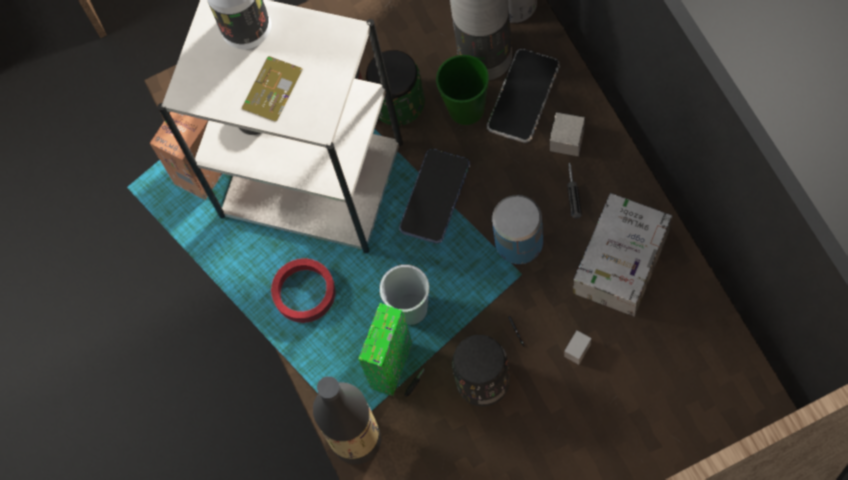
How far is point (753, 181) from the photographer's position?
2154mm

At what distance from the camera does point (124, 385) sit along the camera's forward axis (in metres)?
3.15

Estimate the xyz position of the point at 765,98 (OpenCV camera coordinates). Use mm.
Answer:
(689, -286, 3246)

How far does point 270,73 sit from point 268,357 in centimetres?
106.8

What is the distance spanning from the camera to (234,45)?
2.19 meters

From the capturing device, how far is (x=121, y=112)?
3.36 m

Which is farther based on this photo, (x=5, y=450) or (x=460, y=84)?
(x=5, y=450)

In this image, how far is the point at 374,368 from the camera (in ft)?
7.57

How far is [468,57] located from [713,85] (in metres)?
0.50

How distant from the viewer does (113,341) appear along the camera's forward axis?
3183 millimetres

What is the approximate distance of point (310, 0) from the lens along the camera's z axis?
105.76 inches

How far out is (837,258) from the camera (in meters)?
2.00

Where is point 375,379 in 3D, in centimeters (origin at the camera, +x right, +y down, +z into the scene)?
(-7.1, 20.6, 237.0)

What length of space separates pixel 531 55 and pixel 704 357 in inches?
22.40

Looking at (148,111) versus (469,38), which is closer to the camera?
(469,38)

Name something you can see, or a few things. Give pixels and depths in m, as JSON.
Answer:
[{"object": "bottle", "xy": [346, 421], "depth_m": 2.211}]

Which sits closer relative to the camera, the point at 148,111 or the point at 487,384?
the point at 487,384

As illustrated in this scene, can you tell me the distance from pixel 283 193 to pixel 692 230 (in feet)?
2.16
